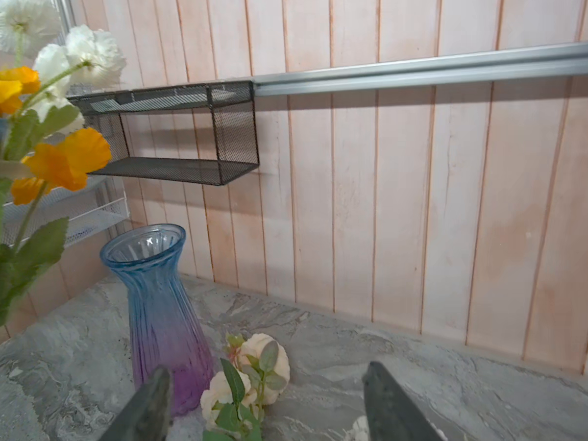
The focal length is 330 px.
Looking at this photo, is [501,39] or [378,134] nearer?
[501,39]

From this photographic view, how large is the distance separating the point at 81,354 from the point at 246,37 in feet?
1.877

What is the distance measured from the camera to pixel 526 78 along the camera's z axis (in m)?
0.412

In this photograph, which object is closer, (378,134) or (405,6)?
(405,6)

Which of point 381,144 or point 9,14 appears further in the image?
point 381,144

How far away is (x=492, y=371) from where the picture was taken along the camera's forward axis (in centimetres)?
48.6

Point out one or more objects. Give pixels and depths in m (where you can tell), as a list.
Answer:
- grey marble tabletop (479, 394): 0.457 m
- blue-to-purple ribbed glass vase (159, 307)

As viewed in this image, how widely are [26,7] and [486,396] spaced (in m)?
0.615

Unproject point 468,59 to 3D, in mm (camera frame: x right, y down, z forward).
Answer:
(200, -176, 386)

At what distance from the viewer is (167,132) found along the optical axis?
2.171ft

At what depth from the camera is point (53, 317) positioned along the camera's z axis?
0.629 meters

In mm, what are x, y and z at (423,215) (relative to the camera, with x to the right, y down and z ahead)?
(193, -10, 517)

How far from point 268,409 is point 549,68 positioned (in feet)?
1.632

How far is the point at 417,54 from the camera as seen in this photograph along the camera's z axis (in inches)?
17.49

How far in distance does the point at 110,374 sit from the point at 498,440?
20.40 inches

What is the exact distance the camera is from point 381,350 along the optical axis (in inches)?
20.63

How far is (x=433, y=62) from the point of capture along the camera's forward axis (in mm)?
400

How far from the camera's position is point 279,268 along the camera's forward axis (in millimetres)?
663
